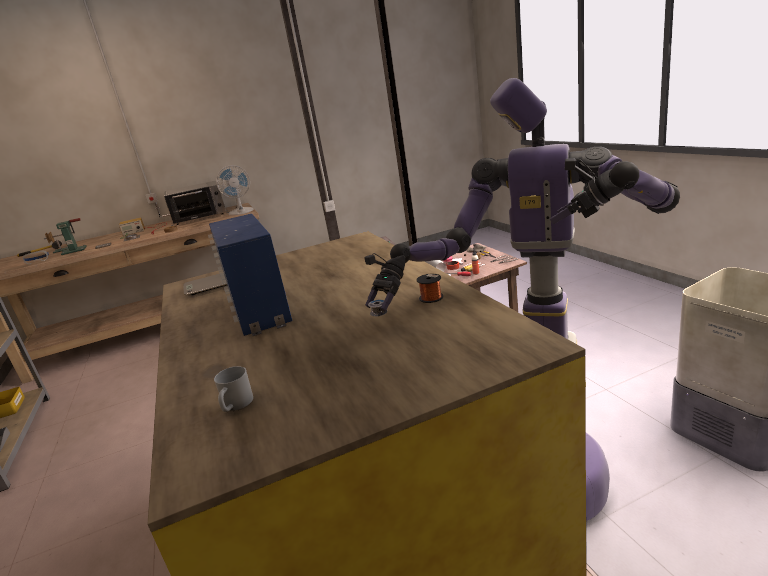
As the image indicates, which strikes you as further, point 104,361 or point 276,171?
point 276,171

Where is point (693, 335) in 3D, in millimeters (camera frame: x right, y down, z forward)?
(1277, 196, 2009)

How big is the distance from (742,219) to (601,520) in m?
2.211

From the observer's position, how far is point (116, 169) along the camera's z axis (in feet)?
13.456

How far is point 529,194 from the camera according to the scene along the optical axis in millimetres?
1528

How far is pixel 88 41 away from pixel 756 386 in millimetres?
4766

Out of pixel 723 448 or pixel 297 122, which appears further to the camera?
pixel 297 122

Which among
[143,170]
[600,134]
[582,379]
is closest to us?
[582,379]

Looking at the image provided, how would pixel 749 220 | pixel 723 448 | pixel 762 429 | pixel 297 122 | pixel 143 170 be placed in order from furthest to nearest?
1. pixel 297 122
2. pixel 143 170
3. pixel 749 220
4. pixel 723 448
5. pixel 762 429

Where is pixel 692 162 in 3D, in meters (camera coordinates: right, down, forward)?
(2.024, -0.823, 3.195)

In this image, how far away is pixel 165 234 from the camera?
150.10 inches

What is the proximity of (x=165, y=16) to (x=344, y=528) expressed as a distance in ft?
14.048

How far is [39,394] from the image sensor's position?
3.354 meters

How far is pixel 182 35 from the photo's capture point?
400.1 cm

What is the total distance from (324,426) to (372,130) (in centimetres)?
421.4

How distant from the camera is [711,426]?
2.060m

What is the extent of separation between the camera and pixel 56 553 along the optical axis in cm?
215.2

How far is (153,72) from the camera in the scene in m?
4.000

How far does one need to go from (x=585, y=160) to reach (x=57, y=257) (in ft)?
12.374

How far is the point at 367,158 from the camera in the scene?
4.900m

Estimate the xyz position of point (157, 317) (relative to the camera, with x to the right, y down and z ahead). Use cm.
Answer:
(-187.6, 24.4, 403.5)

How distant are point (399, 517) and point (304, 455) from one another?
11.64 inches

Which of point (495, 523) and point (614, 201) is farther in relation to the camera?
point (614, 201)
